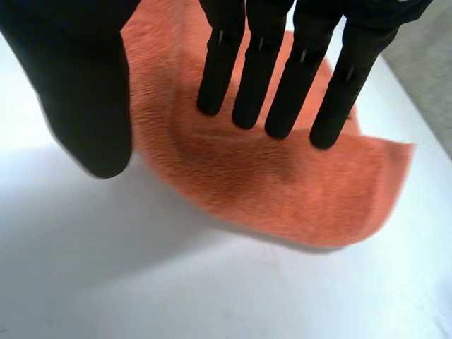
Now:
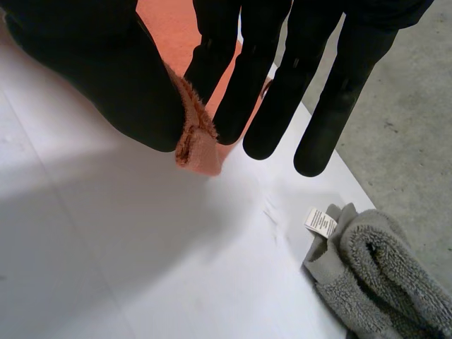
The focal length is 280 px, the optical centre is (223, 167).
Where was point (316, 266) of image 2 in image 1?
out of view
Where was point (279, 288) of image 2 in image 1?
out of view
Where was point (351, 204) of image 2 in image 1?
out of view
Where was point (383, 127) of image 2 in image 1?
out of view
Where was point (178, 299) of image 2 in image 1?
out of view
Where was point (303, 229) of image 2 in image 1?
out of view
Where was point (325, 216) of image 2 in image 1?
out of view
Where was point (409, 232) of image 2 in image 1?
out of view
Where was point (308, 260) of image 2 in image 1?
out of view
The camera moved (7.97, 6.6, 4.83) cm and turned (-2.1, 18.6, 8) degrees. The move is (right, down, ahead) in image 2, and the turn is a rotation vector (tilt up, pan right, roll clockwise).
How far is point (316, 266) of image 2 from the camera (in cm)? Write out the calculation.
In image 1: out of view, so can't triangulate
Depth ≈ 23.4 cm
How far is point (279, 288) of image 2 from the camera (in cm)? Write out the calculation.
In image 1: out of view, so can't triangulate
Depth ≈ 21.1 cm
